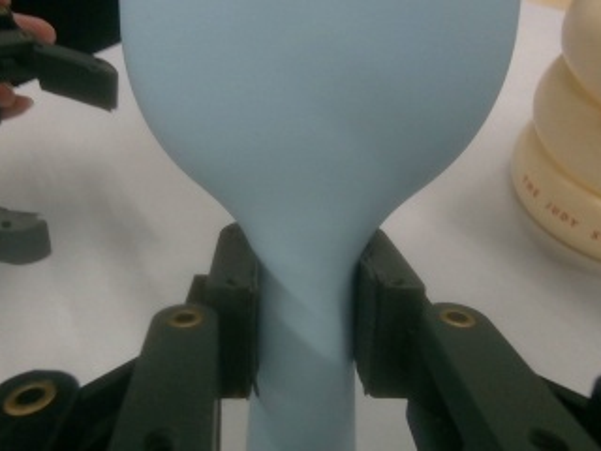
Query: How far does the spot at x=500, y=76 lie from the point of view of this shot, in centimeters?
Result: It's about 7 cm away.
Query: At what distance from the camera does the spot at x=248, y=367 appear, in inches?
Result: 3 in from the camera.
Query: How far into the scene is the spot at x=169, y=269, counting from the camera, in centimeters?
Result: The spot at x=169, y=269 sits about 21 cm away.
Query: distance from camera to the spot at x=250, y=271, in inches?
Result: The depth is 3 in.
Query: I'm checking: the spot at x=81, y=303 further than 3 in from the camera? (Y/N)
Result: Y
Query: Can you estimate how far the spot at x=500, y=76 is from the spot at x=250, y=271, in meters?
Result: Estimated: 0.06 m.
